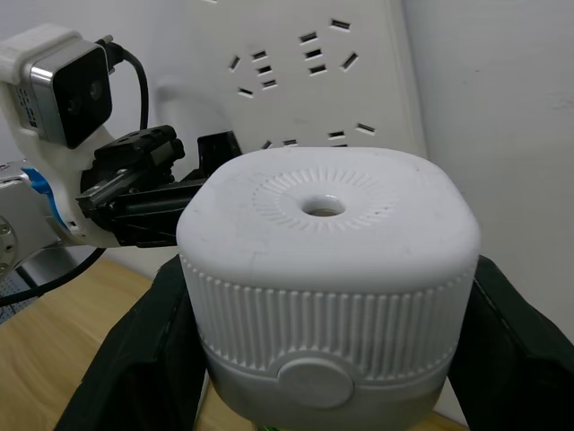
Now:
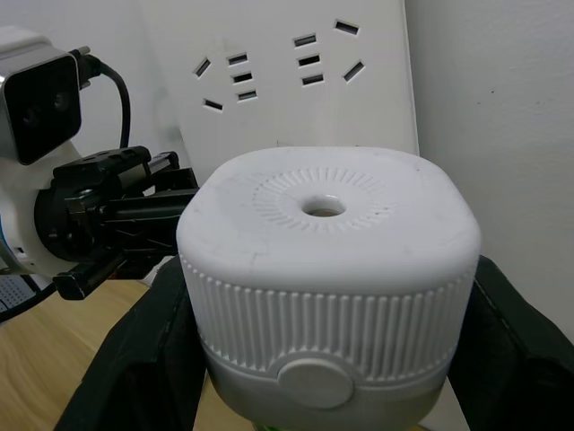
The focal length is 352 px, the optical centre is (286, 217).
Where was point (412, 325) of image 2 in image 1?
on the gripper
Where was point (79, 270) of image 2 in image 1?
moved
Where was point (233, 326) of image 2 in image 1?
on the gripper
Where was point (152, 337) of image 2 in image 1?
on the gripper
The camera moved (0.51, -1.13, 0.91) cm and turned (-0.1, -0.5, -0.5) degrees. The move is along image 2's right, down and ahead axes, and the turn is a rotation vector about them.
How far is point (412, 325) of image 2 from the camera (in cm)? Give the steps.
Same point in image 1: it moves with the camera, so can't triangulate
Depth ≈ 5.8 cm
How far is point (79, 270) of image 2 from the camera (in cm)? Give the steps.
Same point in image 1: it moved, so can't triangulate
Depth ≈ 13.2 cm
